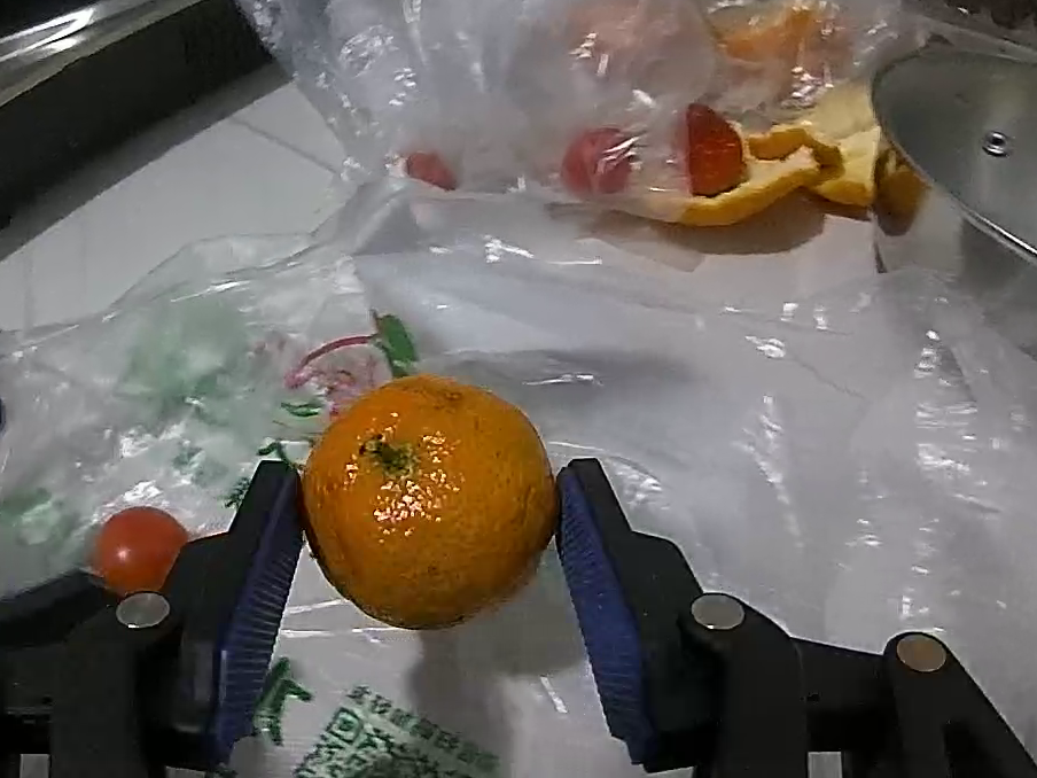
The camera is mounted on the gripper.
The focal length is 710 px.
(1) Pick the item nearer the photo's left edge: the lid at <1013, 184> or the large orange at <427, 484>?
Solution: The large orange
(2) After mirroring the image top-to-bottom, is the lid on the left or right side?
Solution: Right
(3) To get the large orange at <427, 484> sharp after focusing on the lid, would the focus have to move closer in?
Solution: Yes
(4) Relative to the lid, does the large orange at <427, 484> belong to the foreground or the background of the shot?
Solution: The foreground
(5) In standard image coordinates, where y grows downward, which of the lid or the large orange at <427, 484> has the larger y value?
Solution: The large orange
